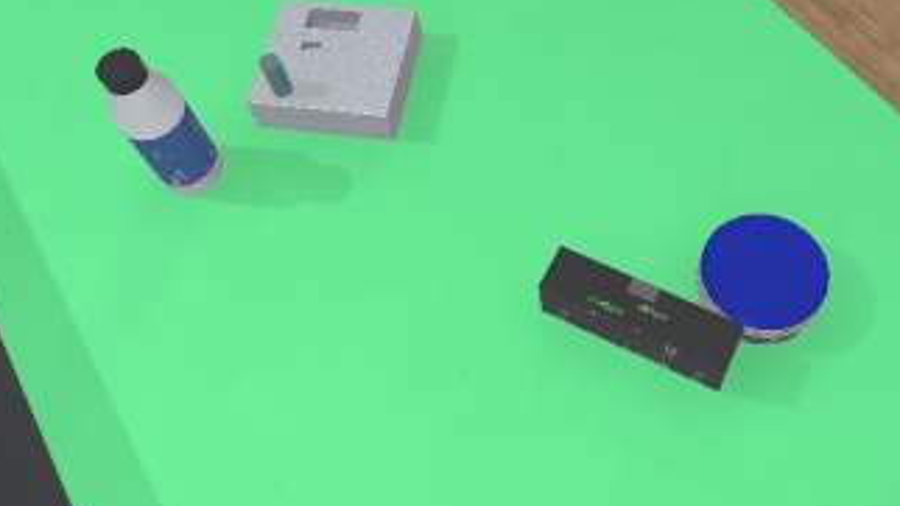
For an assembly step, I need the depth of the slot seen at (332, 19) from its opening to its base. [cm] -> 1.6
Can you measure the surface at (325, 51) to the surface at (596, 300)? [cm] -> 30.1
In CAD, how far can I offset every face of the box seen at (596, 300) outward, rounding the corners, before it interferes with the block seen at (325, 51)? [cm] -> 17.4
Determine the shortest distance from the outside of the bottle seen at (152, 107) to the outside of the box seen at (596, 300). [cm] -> 27.7
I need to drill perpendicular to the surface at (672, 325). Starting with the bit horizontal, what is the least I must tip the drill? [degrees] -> 89
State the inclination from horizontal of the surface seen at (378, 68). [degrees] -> 0
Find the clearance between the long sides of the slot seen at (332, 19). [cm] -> 2.0
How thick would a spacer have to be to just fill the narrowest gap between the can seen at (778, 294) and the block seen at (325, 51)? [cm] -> 25.4
